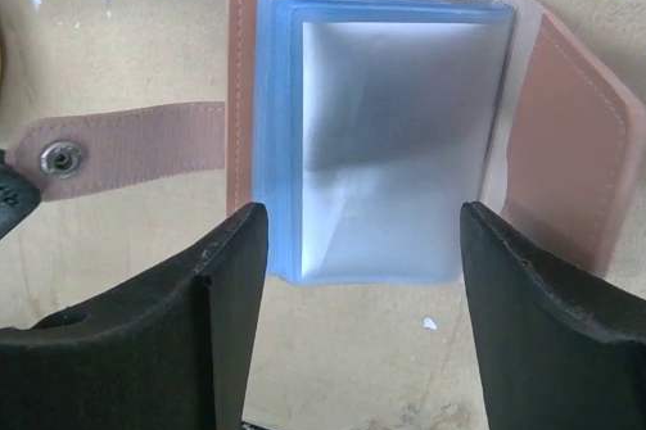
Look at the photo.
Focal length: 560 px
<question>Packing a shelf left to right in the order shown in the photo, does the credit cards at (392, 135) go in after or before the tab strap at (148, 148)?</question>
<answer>After</answer>
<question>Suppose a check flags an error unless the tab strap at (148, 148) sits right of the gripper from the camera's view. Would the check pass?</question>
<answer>No</answer>
